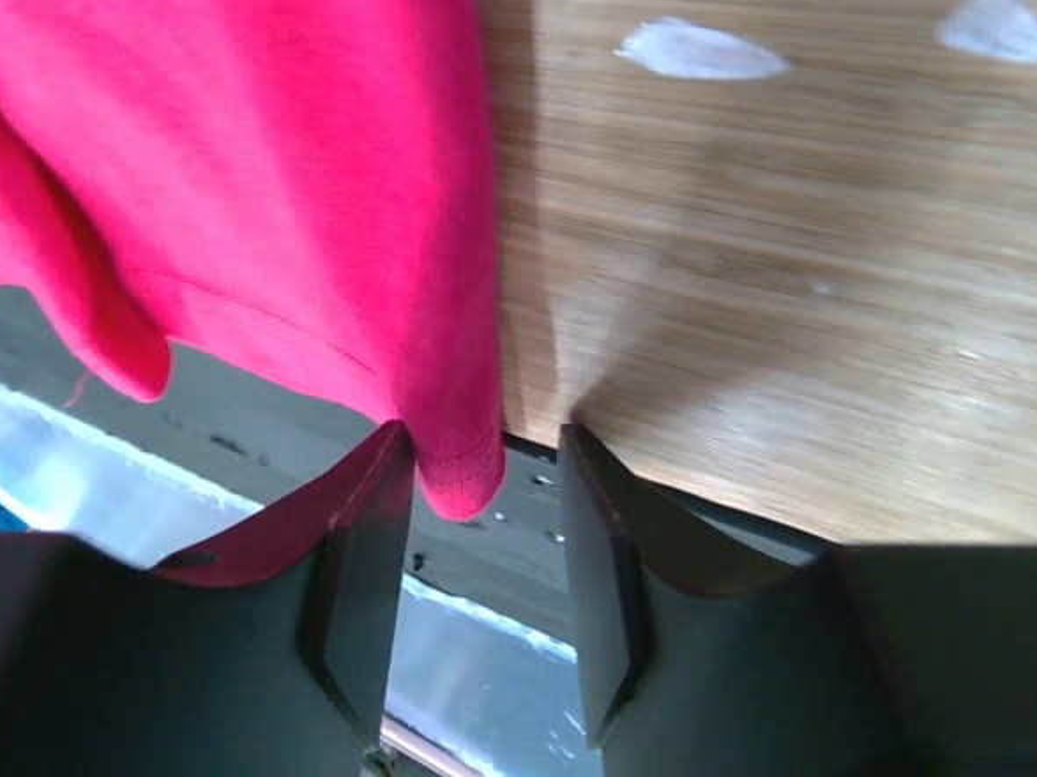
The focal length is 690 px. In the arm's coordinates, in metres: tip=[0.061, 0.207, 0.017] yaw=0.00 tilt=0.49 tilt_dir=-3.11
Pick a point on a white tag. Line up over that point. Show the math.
White tag: pixel (993, 25)
Where the gripper would land: (482, 435)
Gap right in the picture: about 0.051 m
Gap up in the picture: about 0.097 m
Picture right, in the arm's axes = (cos(yaw), sin(yaw)) = (cos(0.00), sin(0.00)) = (1.000, 0.000)
Picture up, in the arm's axes = (-sin(yaw), cos(yaw)) = (0.000, 1.000)
Move = gap right * picture right + gap up * picture up = 0.051 * (1.000, 0.000) + 0.097 * (0.000, 1.000) = (0.051, 0.097) m
Goal = tip + move = (0.061, 0.207) + (0.051, 0.097) = (0.112, 0.304) m
Length of the move = sqrt(0.051^2 + 0.097^2) = 0.110 m
Lined up already (within 0.02 m)? 0.110 >= 0.02, so no
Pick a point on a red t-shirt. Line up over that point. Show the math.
Red t-shirt: pixel (207, 136)
Where the gripper would land: (482, 435)
Gap right in the picture: about -0.052 m
Gap up in the picture: about 0.058 m
Picture right, in the arm's axes = (cos(yaw), sin(yaw)) = (cos(0.00), sin(0.00)) = (1.000, 0.000)
Picture up, in the arm's axes = (-sin(yaw), cos(yaw)) = (0.000, 1.000)
Move = gap right * picture right + gap up * picture up = -0.052 * (1.000, 0.000) + 0.058 * (0.000, 1.000) = (-0.052, 0.058) m
Goal = tip + move = (0.061, 0.207) + (-0.052, 0.058) = (0.009, 0.265) m
Length of the move = sqrt((-0.052)^2 + 0.058^2) = 0.078 m
Lined up already (within 0.02 m)? 0.078 >= 0.02, so no
